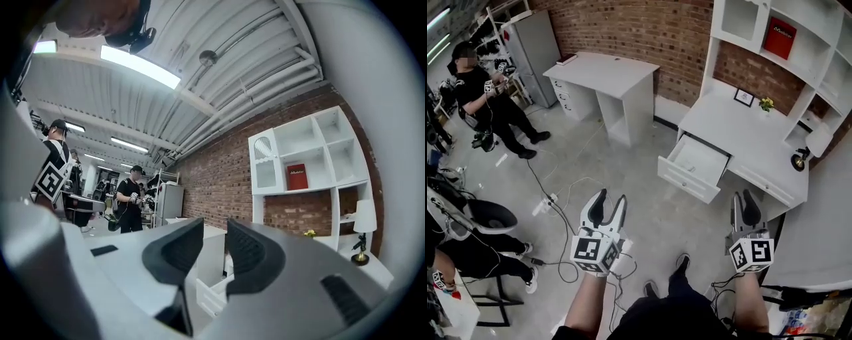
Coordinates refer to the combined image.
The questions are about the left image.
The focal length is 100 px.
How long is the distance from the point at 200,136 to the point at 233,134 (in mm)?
784

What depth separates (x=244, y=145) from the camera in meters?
1.553

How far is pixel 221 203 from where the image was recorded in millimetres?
1632

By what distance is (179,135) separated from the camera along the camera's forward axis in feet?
8.985

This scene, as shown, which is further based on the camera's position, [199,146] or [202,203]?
[199,146]

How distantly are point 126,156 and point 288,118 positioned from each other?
637.2 centimetres

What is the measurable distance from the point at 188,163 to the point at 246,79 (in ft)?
8.164

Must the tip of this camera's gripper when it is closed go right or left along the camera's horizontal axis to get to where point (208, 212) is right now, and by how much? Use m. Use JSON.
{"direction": "left", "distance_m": 0.113}

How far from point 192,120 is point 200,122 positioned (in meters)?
0.204

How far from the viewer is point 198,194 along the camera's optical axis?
2.195 meters

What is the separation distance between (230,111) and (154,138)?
2.383 m

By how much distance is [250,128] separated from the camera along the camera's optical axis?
152.8 cm

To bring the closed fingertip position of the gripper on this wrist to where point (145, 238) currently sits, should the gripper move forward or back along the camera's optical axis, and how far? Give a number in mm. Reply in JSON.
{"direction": "back", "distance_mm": 57}

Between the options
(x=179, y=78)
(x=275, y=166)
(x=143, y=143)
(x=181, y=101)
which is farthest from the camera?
(x=143, y=143)

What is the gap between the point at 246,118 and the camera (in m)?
1.602

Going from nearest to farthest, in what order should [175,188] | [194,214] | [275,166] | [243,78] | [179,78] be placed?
1. [275,166]
2. [179,78]
3. [243,78]
4. [194,214]
5. [175,188]

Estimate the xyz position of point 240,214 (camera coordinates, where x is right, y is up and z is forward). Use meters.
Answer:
(0.364, -0.634, 1.306)

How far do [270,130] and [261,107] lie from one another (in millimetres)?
666

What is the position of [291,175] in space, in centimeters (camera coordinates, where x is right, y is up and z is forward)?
(74.4, -5.5, 83.8)

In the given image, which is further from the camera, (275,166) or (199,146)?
(199,146)

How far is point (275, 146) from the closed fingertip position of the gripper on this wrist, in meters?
0.988

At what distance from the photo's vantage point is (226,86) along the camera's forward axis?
4.492 feet

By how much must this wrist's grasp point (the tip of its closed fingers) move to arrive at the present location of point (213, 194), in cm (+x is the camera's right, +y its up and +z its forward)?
(-1.2, -41.9, 171.1)

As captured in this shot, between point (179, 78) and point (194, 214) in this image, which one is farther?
point (194, 214)

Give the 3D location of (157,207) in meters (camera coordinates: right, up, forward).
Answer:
(-1.596, -1.062, 2.472)

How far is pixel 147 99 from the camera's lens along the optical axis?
1.530 metres

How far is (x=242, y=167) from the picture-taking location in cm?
147.6
